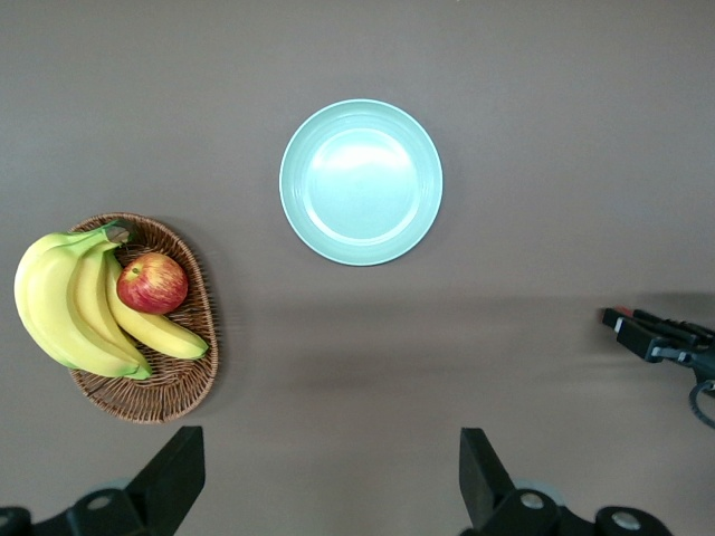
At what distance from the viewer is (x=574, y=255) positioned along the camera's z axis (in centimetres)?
54.9

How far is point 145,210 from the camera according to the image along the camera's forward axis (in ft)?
1.83

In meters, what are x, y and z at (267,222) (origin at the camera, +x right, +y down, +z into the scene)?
(-0.120, -0.064, 0.556)

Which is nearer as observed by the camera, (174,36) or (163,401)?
(174,36)

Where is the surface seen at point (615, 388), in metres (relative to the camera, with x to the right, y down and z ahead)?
(0.338, 0.153, 0.571)

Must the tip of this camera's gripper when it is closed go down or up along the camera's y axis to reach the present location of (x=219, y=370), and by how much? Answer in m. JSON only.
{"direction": "down", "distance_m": 0.070}

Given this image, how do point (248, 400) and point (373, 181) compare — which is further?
point (248, 400)

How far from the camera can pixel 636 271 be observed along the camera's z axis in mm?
549

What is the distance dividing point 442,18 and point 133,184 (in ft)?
1.44

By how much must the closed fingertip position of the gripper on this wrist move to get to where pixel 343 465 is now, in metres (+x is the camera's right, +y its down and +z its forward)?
(-0.014, 0.205, 0.434)

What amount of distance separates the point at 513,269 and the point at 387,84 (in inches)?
11.04

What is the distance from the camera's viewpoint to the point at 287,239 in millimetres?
558

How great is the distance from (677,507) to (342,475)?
461mm

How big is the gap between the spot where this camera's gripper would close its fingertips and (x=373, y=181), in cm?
41.6

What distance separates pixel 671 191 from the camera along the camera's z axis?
21.03 inches

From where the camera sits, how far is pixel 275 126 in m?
0.54

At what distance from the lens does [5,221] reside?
567 millimetres

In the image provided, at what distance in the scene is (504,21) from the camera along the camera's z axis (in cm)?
51.3

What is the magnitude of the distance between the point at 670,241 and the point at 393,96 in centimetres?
39.4

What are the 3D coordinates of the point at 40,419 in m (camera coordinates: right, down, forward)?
(-0.452, 0.207, 0.606)

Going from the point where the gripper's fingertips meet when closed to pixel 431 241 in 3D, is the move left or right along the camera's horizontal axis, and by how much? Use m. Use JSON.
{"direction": "right", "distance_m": 0.100}

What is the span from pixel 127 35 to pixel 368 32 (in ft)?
0.97

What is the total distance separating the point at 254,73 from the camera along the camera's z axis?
0.53 meters

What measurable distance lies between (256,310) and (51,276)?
0.749 feet
